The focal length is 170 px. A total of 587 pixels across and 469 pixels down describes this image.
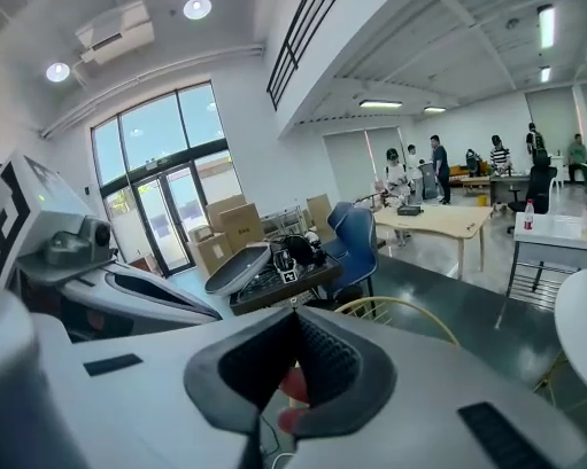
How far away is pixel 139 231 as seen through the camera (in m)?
3.14

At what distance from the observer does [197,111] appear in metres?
3.12

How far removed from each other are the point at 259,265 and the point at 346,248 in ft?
2.64

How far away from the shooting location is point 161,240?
343.3cm

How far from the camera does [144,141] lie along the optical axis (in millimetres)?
2788

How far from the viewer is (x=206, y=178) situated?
11.819 ft

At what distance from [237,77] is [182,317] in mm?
4845

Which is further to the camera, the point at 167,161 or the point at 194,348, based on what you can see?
the point at 167,161

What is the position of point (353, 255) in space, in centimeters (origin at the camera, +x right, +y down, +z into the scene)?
(48.9, 17.3, 137.8)

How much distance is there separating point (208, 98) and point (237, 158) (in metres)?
1.68

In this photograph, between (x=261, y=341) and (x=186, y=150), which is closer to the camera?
(x=261, y=341)

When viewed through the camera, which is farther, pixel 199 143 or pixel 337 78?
pixel 199 143

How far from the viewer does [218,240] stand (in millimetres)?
2569

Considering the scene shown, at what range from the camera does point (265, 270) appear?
1064 millimetres

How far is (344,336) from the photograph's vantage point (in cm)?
6.9

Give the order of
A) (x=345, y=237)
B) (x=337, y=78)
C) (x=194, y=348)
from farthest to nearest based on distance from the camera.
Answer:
(x=337, y=78) > (x=345, y=237) > (x=194, y=348)

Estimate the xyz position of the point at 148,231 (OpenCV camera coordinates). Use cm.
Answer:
(-323.8, -3.3, 325.9)

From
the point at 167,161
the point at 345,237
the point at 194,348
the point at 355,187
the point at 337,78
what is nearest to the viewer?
the point at 194,348

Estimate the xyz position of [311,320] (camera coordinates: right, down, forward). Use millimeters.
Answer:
(10, 47, 89)

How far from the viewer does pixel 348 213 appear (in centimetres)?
140.6

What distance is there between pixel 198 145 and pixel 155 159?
100.0 cm

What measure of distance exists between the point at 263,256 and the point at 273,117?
3.87 metres

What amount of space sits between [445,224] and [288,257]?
153.2 centimetres
